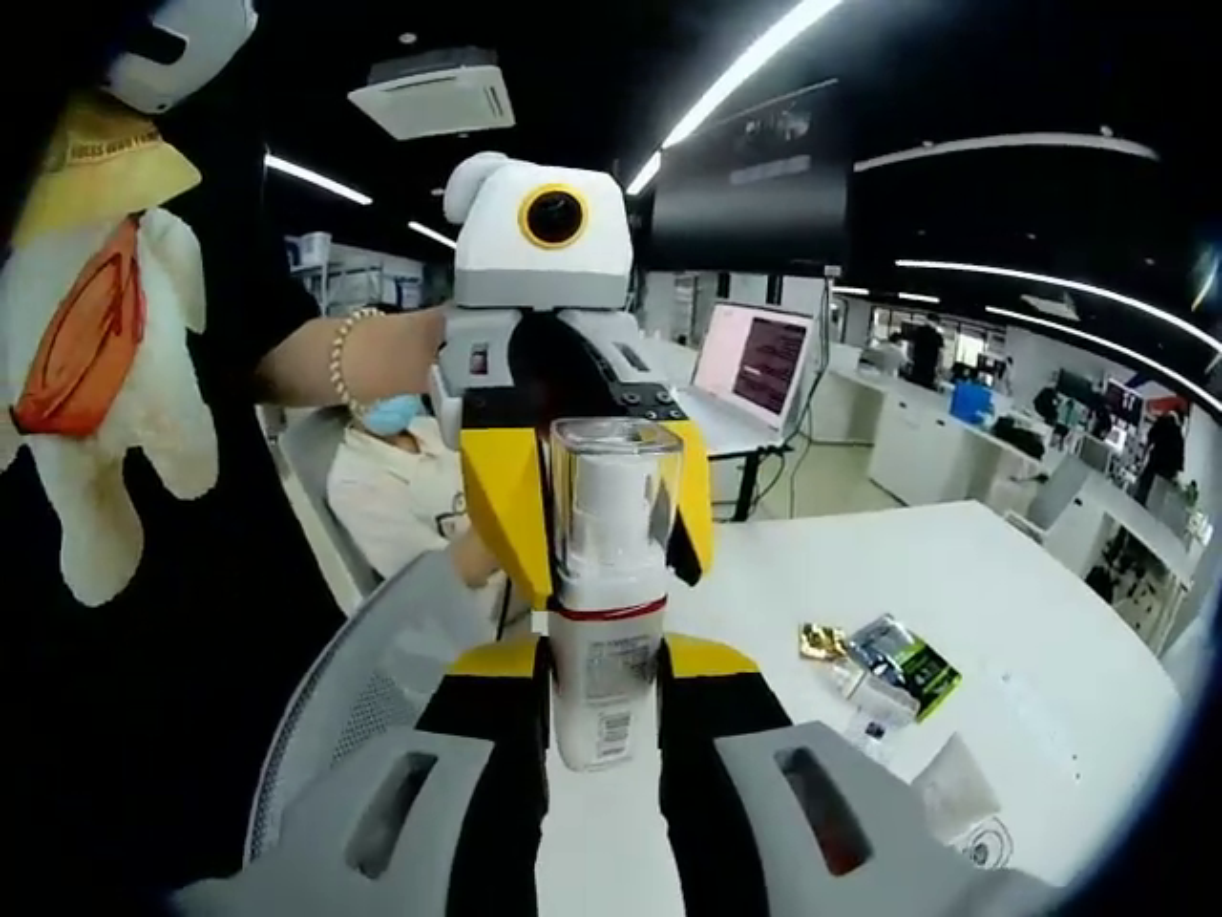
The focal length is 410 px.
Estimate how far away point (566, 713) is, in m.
0.096
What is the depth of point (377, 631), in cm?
23.0
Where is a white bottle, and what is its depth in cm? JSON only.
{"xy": [617, 467], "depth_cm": 7.8}
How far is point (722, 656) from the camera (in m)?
0.090
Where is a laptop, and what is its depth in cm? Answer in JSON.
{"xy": [739, 396], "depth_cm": 79.5}
